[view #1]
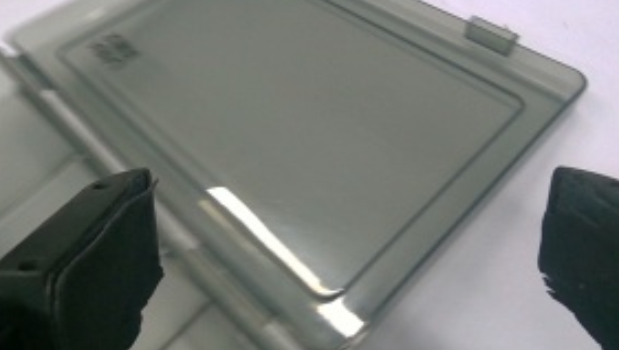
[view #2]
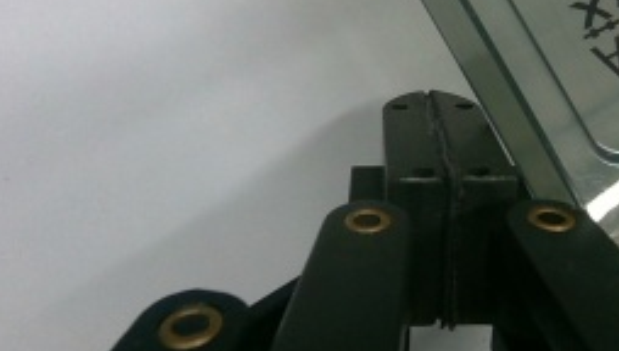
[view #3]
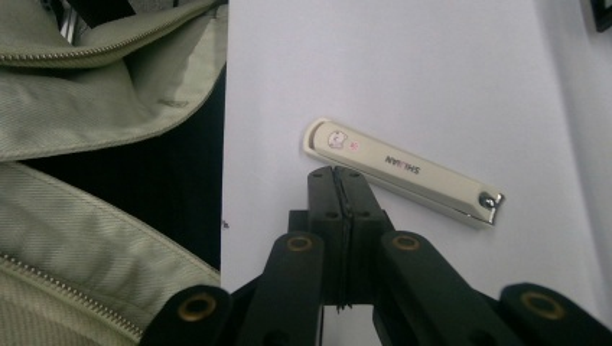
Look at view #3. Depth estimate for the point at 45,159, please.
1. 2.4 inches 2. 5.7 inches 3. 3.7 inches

2

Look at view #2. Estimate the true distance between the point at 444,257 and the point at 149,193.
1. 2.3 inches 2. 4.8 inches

1

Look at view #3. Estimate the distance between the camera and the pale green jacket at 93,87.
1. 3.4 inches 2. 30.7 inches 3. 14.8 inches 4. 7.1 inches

4

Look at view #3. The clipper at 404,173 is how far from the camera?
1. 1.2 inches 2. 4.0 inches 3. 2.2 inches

2

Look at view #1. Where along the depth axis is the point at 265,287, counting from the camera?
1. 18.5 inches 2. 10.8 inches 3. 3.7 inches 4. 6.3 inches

4

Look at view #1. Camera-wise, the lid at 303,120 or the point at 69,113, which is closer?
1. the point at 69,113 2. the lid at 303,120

1

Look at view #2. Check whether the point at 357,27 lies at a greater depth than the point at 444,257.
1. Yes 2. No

1

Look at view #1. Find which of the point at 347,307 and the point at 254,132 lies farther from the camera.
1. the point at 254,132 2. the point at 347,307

1

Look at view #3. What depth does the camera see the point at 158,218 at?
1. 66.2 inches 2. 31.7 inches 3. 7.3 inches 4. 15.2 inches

3

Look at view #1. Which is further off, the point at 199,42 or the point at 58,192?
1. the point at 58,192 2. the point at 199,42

2

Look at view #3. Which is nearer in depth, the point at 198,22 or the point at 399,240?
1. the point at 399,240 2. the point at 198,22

1

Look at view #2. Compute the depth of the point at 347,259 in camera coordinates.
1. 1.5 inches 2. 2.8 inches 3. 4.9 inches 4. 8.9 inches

2

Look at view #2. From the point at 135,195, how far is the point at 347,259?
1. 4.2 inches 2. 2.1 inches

2

